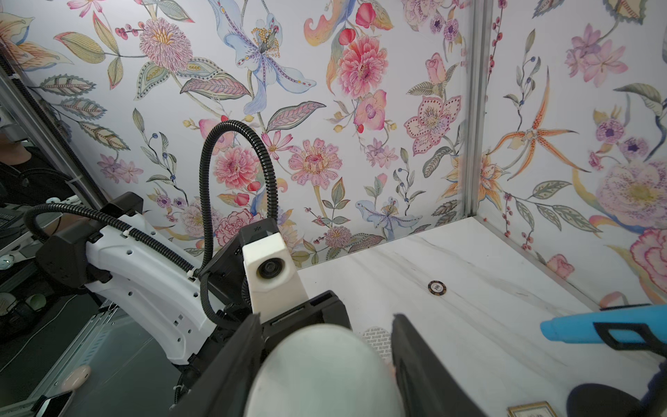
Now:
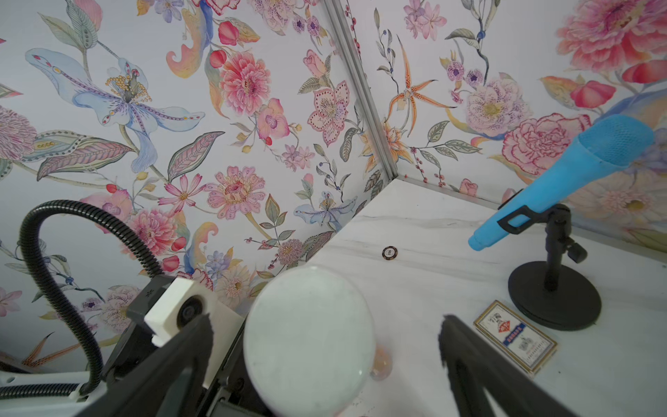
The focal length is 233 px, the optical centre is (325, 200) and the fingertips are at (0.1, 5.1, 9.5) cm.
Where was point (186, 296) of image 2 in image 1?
[276, 254]
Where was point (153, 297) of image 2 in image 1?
[256, 235]
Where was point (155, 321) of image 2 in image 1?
[247, 256]
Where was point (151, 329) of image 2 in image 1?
[243, 260]
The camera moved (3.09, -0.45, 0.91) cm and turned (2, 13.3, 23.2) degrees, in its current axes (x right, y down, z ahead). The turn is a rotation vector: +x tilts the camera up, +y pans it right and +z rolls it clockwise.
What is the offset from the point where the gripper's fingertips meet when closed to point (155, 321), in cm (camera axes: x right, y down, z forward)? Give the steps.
Match in image 1: (247, 256)
Lens distortion: small
Corrected for the turn = (247, 256) rotated by (-2, -13.3, -23.2) degrees = (216, 311)
Parallax in x = 216 - 155 = 61 px
Pixels from centre = 216 - 325 = -109 px
Depth = (focal length · move right - pixels from centre · move ahead) / parallax = (233 · 3.09 - (-109) · 0.91) / 61 = (719.97 - (-99.19)) / 61 = 819.16 / 61 = 13.4 cm
Right of the camera ≈ -9.8 cm
Down from the camera ≈ 6.6 cm
Offset = (right, down, depth) - fingertips = (-9.8, 6.6, 13.4) - (0.1, 5.1, 9.5) = (-9.9, 1.5, 3.9) cm
Between the fingers? no
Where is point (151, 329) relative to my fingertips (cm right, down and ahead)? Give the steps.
Match in image 1: (243, 260)
Lens distortion: small
Corrected for the turn = (243, 260) rotated by (-2, -13.3, -23.2) degrees = (213, 318)
Parallax in x = 213 - 151 = 62 px
Pixels from centre = 213 - 325 = -112 px
Depth = (focal length · move right - pixels from centre · move ahead) / parallax = (233 · 3.09 - (-112) · 0.91) / 62 = (719.97 - (-101.92)) / 62 = 821.89 / 62 = 13.3 cm
Right of the camera ≈ -9.9 cm
Down from the camera ≈ 6.9 cm
Offset = (right, down, depth) - fingertips = (-9.9, 6.9, 13.3) - (0.1, 5.1, 9.5) = (-10.0, 1.8, 3.8) cm
Between the fingers? no
